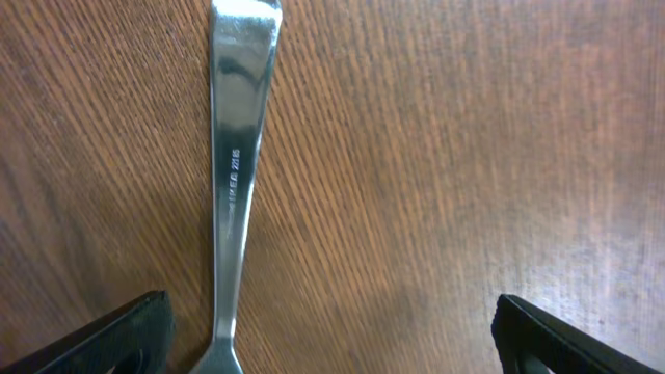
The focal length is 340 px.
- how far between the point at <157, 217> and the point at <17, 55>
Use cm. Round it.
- about 6 cm
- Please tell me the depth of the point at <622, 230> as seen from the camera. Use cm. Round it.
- about 13 cm
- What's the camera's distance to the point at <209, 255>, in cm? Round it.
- about 12 cm
